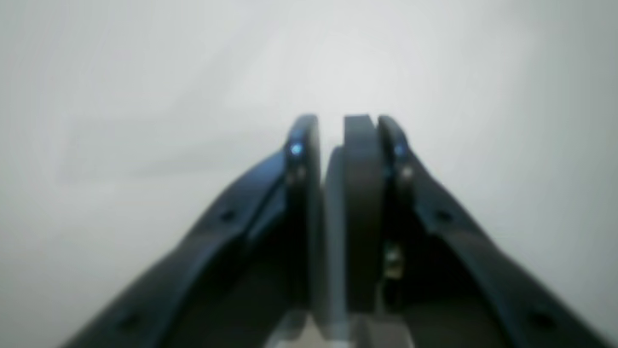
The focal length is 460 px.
Prompt: Range to the spot at pixel 551,183?
Response: From where the picture was taken, the spot at pixel 551,183 is about 5 inches away.

Prompt: Range to the spot at pixel 105,30?
Response: From where the picture was taken, the spot at pixel 105,30 is about 5 inches away.

Prompt: Range to the spot at pixel 616,2?
Response: From where the picture was taken, the spot at pixel 616,2 is about 5 inches away.

Prompt: Range to the spot at pixel 460,180?
Response: From where the picture was taken, the spot at pixel 460,180 is about 5 inches away.

Prompt: Range to the spot at pixel 379,142?
Response: From where the picture was taken, the spot at pixel 379,142 is about 4 inches away.

Prompt: Range to the spot at pixel 384,238?
Response: From where the picture was taken, the spot at pixel 384,238 is about 4 inches away.

